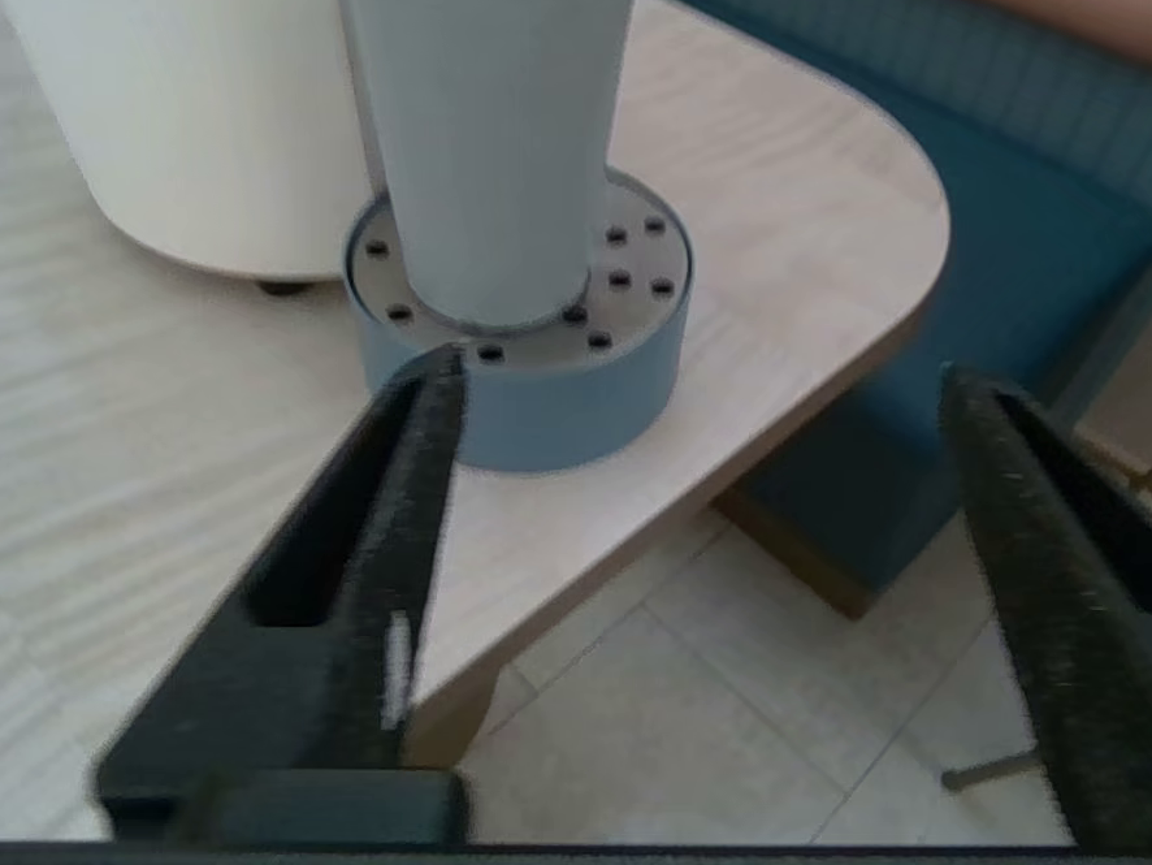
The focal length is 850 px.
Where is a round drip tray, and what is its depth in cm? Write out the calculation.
Location: (568, 375)
Endpoints: (362, 346), (686, 309)
Span in pixels = sqrt((686 - 362)^2 + (346 - 309)^2) = 326 px
Actual span ≈ 10.3 cm
Distance from the camera = focal length * actual span / span in pixels = 850 * 10.3 / 326 = 26.9 cm
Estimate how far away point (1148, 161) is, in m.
0.95
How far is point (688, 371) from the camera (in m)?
0.32
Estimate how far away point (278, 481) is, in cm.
27.4
